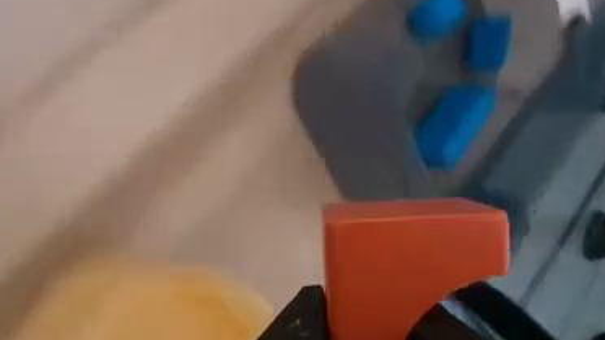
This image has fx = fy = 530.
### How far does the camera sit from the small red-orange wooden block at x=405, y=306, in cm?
8.1 centimetres.

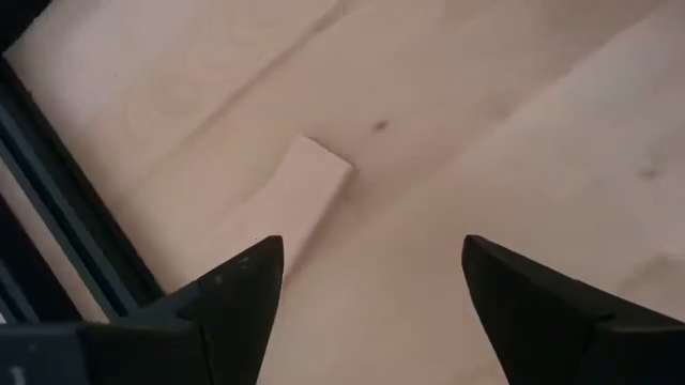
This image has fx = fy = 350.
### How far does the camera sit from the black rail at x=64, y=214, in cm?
18.0 centimetres.

